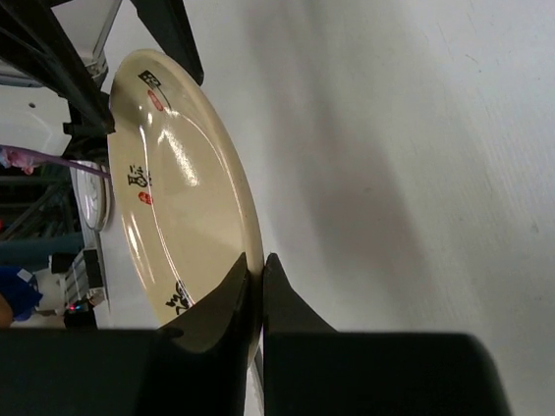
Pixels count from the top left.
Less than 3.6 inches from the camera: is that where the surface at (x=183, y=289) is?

No

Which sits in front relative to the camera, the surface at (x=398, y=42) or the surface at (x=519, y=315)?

The surface at (x=519, y=315)

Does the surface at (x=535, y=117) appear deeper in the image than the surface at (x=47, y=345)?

Yes

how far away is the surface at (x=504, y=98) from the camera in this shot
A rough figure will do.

9 inches

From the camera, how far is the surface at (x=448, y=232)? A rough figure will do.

10 inches

